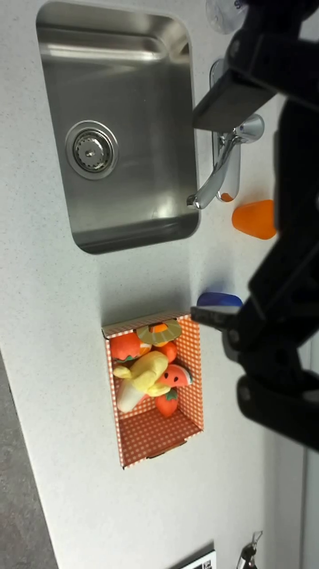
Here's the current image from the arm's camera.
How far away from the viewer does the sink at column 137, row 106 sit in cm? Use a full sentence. The distance from the camera to the sink at column 137, row 106 is 70.5 centimeters.
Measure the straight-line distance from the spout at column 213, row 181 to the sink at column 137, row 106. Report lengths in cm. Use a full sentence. The real-world distance between the spout at column 213, row 181 and the sink at column 137, row 106 is approximately 32.8 centimeters.
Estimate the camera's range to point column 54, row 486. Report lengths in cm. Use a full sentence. The distance from the camera to point column 54, row 486 is 65.2 centimeters.
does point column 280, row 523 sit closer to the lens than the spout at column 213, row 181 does No.
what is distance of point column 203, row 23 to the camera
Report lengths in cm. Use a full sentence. The range from the camera to point column 203, row 23 is 58.0 centimeters.
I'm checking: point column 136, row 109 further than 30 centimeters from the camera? Yes.
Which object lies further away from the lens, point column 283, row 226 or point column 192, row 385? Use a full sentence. In this photo, of point column 283, row 226 and point column 192, row 385, the more distant one is point column 192, row 385.
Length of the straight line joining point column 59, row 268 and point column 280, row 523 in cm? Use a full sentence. The straight-line distance between point column 59, row 268 and point column 280, row 523 is 107.6 centimeters.
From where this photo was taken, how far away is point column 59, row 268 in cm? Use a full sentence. The depth of point column 59, row 268 is 56.0 centimeters.
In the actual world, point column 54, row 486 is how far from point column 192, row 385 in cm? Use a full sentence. Taking depth into account, point column 54, row 486 and point column 192, row 385 are 34.1 centimeters apart.
